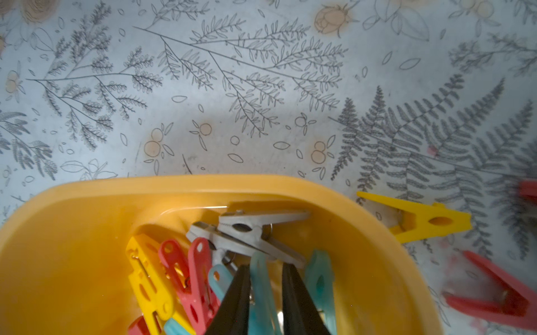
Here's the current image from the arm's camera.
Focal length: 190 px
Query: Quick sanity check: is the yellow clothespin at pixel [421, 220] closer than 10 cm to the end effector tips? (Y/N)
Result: Y.
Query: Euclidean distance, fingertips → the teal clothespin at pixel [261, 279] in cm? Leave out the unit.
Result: 0.4
